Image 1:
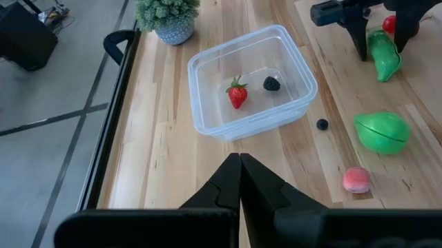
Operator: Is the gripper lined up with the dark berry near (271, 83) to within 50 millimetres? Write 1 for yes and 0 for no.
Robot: 0
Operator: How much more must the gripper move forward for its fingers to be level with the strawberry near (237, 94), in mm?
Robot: About 256 millimetres, forward only.
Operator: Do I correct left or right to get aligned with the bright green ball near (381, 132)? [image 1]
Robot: I'd say right.
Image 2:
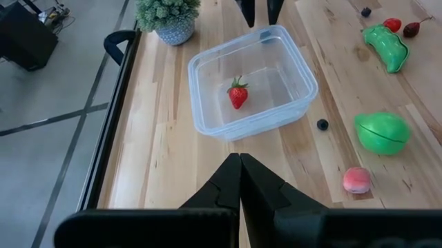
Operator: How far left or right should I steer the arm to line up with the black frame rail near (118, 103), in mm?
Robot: From here, 238 millimetres left.
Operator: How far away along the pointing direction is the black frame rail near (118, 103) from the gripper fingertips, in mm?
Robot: Close to 374 millimetres.
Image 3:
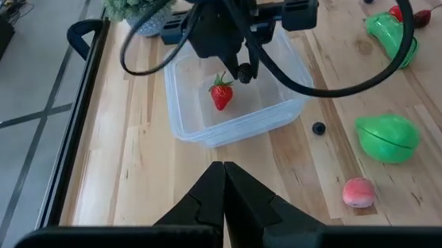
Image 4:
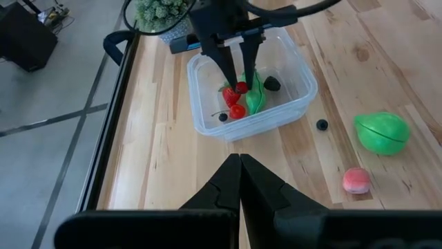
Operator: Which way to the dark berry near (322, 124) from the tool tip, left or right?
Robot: Right, as far as I can tell.
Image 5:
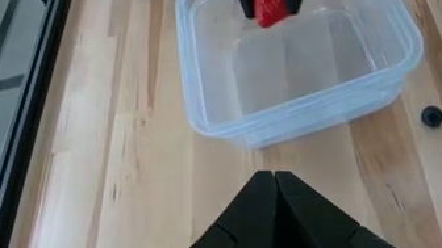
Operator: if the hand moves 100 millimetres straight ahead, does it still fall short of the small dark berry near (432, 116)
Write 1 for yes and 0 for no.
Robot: 1
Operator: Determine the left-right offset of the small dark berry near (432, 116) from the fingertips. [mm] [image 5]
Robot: Something like 128 millimetres right.
